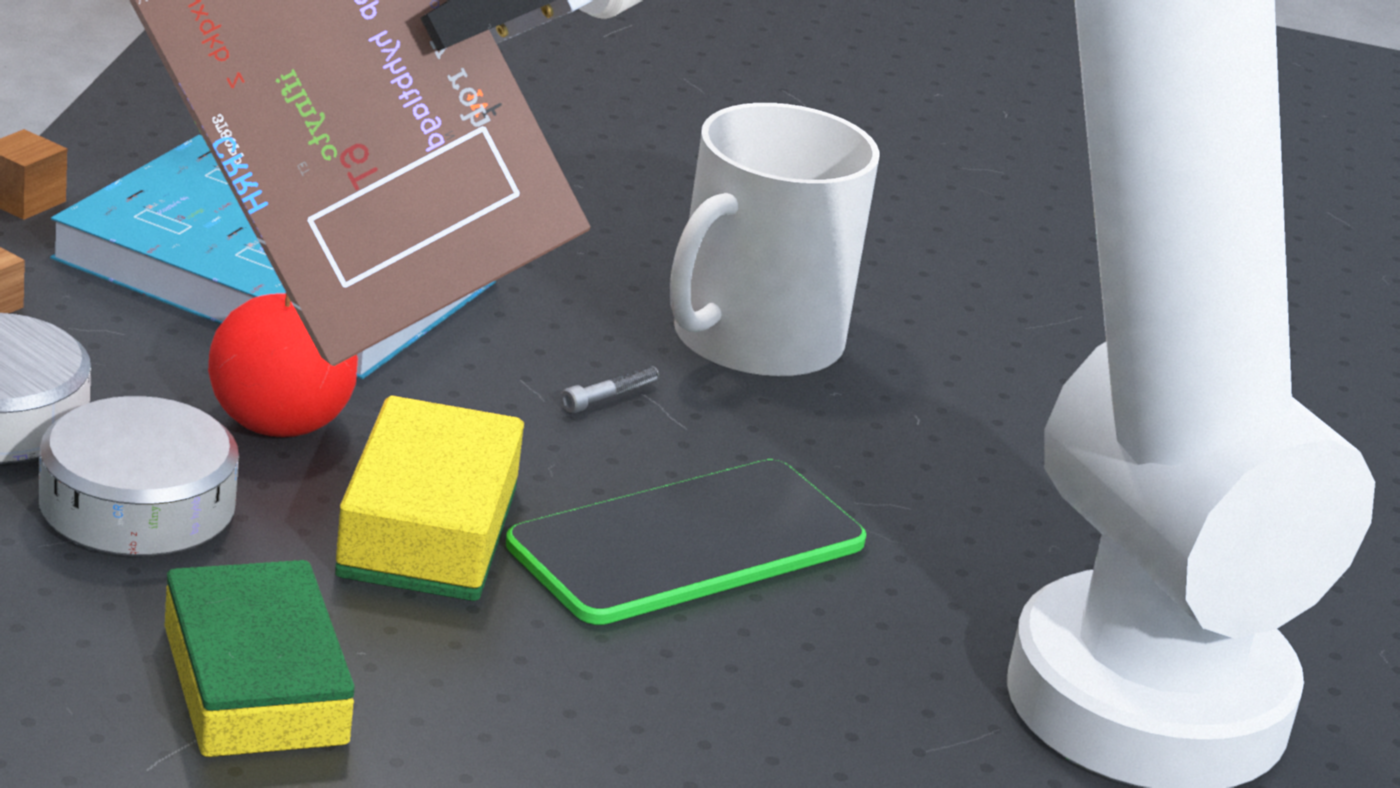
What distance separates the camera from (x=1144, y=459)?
3.869ft

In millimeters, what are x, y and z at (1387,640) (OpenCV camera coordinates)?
(313, 112, 1349)

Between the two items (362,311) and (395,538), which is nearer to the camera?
(362,311)

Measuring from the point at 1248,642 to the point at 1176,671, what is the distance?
37 mm

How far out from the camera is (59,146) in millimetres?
1530

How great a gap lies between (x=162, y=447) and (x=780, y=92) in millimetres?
606

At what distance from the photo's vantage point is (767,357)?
1479mm

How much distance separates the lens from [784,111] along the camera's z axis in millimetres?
1505

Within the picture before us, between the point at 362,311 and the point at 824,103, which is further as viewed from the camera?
the point at 824,103

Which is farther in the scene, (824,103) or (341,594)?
(824,103)

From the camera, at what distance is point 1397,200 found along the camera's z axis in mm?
1766

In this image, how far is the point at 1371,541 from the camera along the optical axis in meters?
1.422

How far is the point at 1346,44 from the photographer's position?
1971mm

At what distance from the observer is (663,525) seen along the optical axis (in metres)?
1.336

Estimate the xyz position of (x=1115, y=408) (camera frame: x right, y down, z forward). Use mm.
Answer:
(166, 6, 1183)

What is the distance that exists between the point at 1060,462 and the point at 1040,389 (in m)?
0.283

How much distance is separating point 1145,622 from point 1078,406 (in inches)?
3.66
